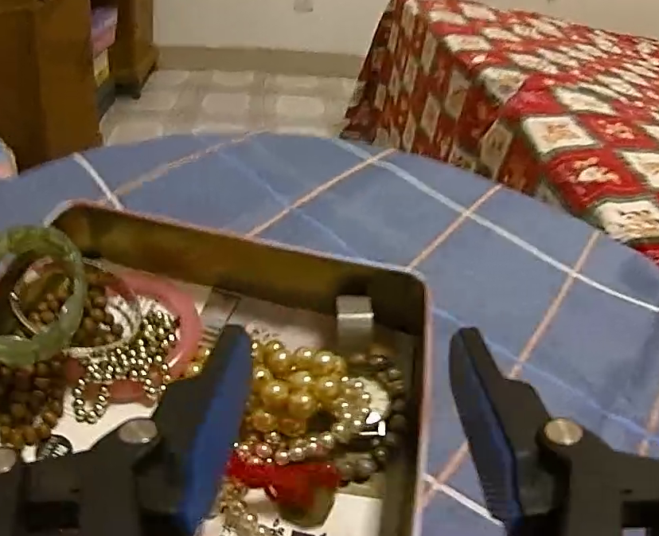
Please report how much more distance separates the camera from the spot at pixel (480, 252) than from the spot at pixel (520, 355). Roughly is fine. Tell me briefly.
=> Just about 60 millimetres.
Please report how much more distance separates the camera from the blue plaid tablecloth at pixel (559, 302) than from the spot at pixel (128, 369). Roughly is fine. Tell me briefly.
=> Just about 80 millimetres.
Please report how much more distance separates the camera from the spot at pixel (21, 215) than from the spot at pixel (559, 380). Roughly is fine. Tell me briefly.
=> Just about 38 millimetres.
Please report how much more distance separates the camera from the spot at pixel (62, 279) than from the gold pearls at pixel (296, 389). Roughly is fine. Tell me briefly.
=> Just about 34 millimetres.
